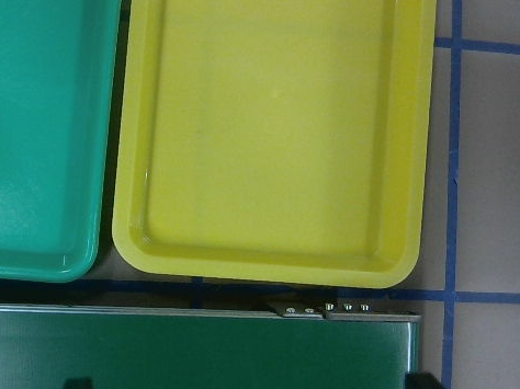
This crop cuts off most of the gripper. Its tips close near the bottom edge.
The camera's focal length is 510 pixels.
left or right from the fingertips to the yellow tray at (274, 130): right
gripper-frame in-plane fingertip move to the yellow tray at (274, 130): right: 5 centimetres, then up: 9 centimetres
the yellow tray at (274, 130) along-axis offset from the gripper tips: 31 centimetres
